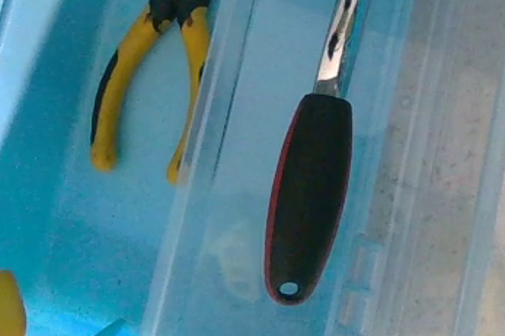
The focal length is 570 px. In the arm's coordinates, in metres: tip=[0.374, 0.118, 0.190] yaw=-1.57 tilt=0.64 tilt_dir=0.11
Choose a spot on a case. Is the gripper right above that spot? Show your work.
Case: at (18, 170)
Where the gripper would land: (324, 245)
Gap right in the picture ≈ -0.134 m
Gap up in the picture ≈ 0.026 m
Picture right, in the arm's axes = (cos(yaw), sin(yaw)) = (cos(-1.57), sin(-1.57)) = (0.001, -1.000)
Picture up, in the arm's axes = (-sin(yaw), cos(yaw)) = (1.000, 0.001)
Move = gap right × picture right + gap up × picture up = -0.134 × (0.001, -1.000) + 0.026 × (1.000, 0.001) = (0.026, 0.134) m
New position = tip + move = (0.374, 0.118) + (0.026, 0.134) = (0.400, 0.252) m
Distance to move = √(0.026² + 0.134²) = 0.136 m
Lined up (within 0.02 m)? 0.136 ≥ 0.02, so no
